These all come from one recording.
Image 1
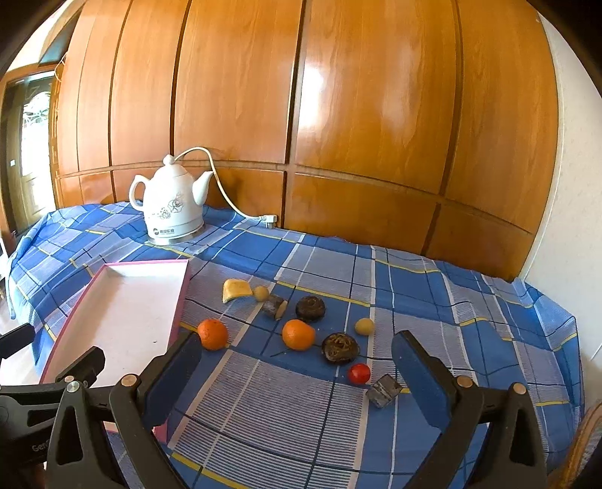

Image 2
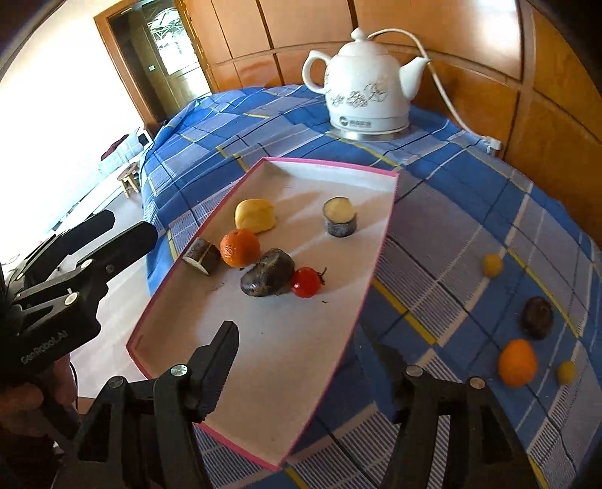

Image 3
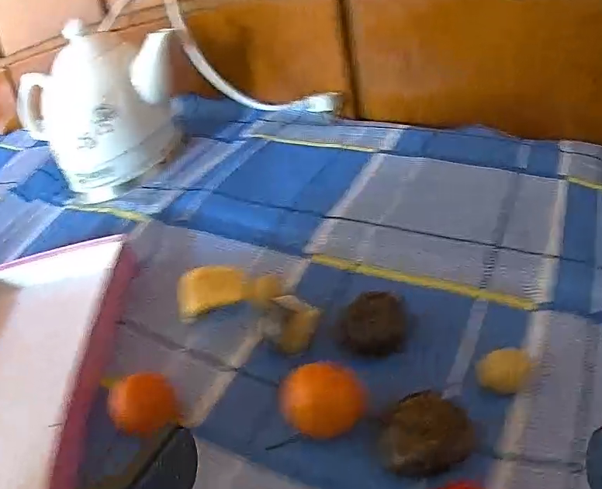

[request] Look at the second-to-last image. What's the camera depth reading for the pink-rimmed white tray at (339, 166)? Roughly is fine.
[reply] I'd say 256mm.
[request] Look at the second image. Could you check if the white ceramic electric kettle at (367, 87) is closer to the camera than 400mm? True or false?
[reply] true
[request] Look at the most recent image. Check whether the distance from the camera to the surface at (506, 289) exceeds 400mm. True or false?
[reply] false
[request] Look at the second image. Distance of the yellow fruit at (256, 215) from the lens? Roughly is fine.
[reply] I'd estimate 242mm.
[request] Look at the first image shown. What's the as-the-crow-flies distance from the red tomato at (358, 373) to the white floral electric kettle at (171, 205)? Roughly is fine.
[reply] Roughly 463mm in a straight line.
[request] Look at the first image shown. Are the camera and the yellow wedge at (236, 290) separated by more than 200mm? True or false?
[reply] true
